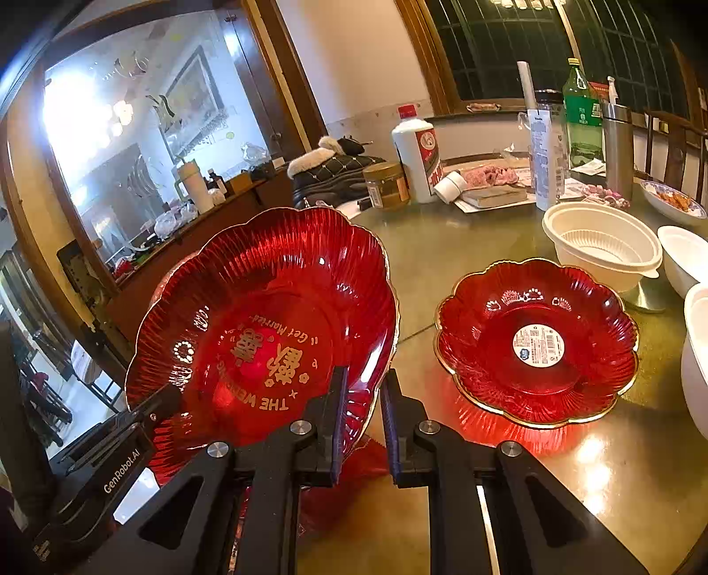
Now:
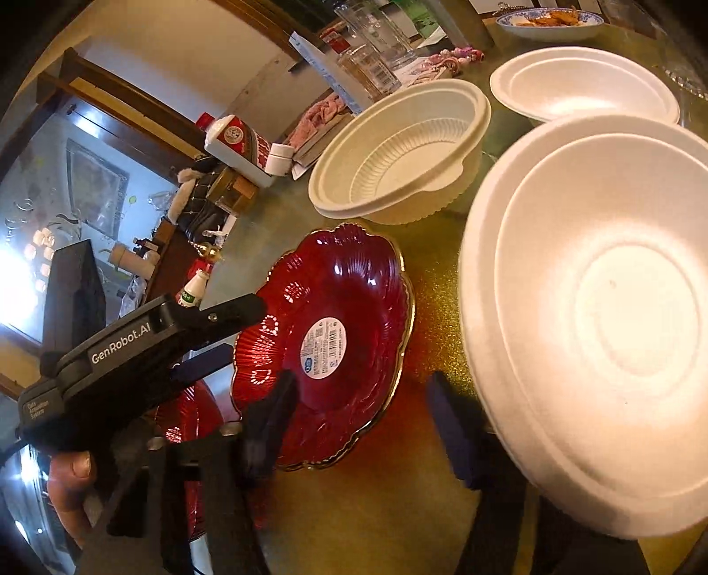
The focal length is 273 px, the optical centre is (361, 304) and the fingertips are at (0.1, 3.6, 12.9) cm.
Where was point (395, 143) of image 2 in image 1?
[584, 236]
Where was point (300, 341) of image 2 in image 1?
[513, 332]
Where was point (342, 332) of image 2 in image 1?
[560, 340]
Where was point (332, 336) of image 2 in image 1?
[550, 339]
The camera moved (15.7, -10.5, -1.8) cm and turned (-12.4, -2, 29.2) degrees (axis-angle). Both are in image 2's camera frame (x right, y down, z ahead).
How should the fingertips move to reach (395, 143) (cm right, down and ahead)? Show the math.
In image 1: (584, 236)
Lens distortion: too large to triangulate
Estimated depth ≈ 21.0 cm
Right of the camera ≈ 3.0 cm
Down from the camera ≈ -14.4 cm
From the fingertips = (right, down, depth) - fingertips = (3.0, -14.4, 21.0) - (0.1, 3.6, 12.9) = (2.9, -18.0, 8.1) cm
Would the fingertips close on that exact spot? no
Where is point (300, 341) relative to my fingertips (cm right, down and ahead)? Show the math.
In image 1: (513, 332)
Lens distortion: too large to triangulate
Estimated depth ≈ 19.8 cm
Right of the camera = (x - centre x) * depth / focal length = (300 - 361) * 19.8 / 273 = -4.4 cm
Down from the camera = (y - centre y) * depth / focal length = (341 - 304) * 19.8 / 273 = 2.7 cm
From the fingertips = (right, down, depth) - fingertips = (-4.4, 2.7, 19.8) - (0.1, 3.6, 12.9) = (-4.5, -0.9, 6.9) cm
Would the fingertips close on that exact spot? no
